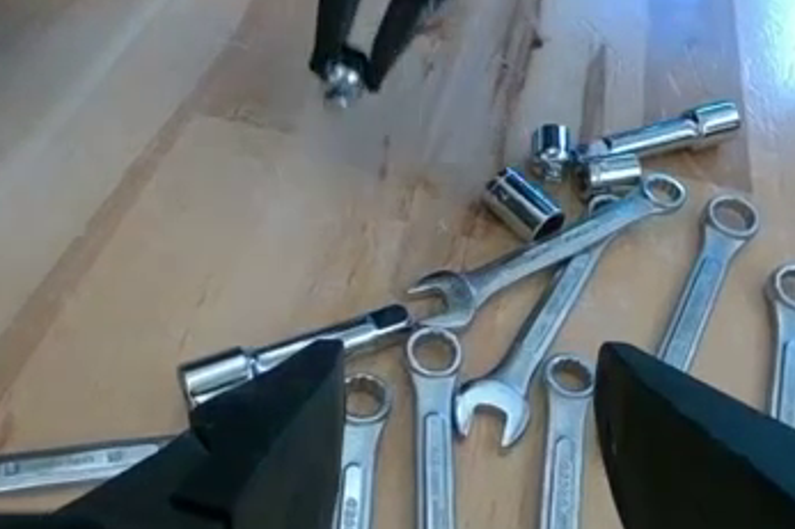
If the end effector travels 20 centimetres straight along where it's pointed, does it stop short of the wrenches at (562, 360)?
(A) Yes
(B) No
(B) No
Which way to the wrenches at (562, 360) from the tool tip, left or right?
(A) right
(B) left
(A) right
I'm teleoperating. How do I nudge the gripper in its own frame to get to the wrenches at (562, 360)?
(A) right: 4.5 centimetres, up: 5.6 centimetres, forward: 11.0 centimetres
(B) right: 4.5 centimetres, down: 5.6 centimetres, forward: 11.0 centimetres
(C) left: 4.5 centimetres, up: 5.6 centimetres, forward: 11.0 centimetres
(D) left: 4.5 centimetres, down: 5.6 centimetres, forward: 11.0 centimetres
(B) right: 4.5 centimetres, down: 5.6 centimetres, forward: 11.0 centimetres
